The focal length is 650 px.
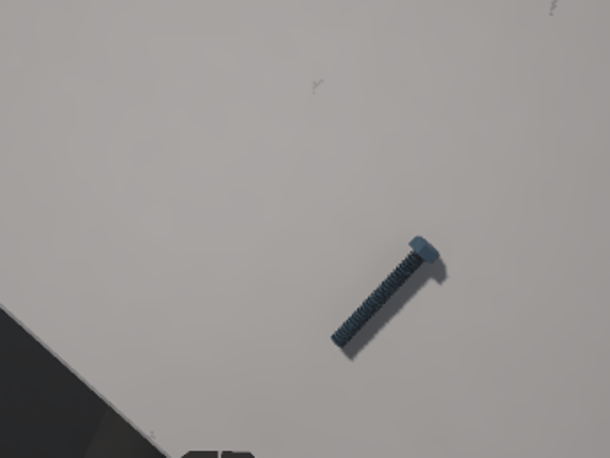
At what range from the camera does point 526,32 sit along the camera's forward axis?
3.99 inches

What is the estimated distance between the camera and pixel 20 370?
0.967m

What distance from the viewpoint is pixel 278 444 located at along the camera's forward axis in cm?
12.2

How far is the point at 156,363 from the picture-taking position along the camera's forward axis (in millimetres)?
116

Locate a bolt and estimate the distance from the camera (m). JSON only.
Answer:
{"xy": [386, 289], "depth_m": 0.109}

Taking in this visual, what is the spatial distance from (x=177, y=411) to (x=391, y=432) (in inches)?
1.56

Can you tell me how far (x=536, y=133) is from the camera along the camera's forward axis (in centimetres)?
10.6

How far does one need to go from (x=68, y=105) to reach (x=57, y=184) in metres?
0.013

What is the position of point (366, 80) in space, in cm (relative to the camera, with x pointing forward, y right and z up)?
(10.3, 1.0, 2.3)

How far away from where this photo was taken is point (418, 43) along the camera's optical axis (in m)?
0.101

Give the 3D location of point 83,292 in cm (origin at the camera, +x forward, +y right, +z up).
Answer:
(11.2, -3.9, -1.1)

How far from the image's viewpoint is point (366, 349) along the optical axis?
116 mm

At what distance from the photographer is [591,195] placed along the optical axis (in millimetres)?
109
